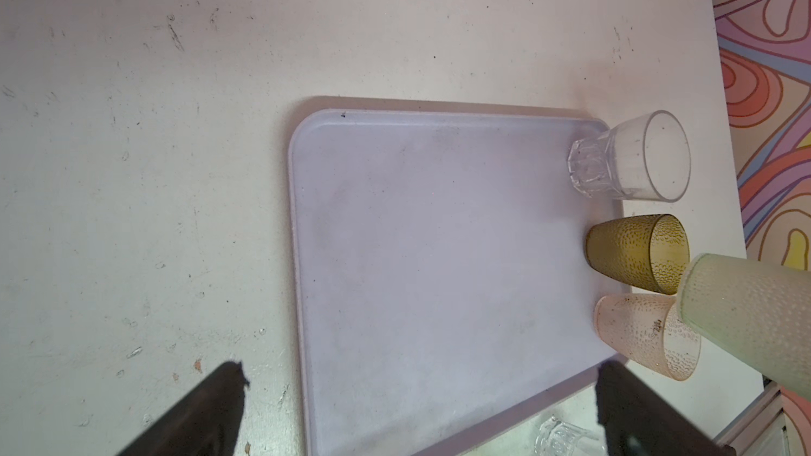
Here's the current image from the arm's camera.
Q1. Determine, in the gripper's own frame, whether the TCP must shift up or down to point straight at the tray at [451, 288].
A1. Go down.

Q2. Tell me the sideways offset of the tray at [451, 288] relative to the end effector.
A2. About 2.9 centimeters right.

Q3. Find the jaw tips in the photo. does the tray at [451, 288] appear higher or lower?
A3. In the photo, the tray at [451, 288] appears higher than the jaw tips.

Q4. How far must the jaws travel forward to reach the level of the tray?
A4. 18.3 centimeters in the pointing direction.

